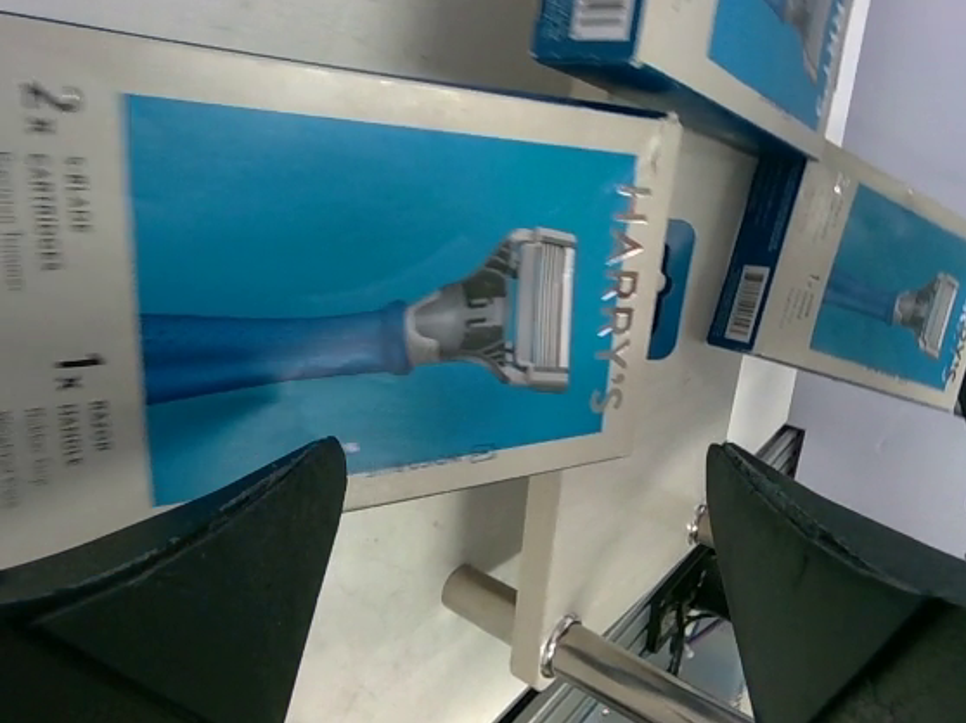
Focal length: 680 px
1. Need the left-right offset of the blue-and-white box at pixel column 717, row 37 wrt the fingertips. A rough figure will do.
About 2 inches right.
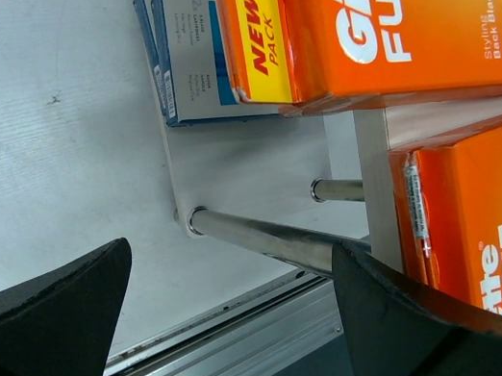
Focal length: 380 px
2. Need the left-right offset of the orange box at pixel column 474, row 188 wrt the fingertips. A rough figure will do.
About 3 inches right.
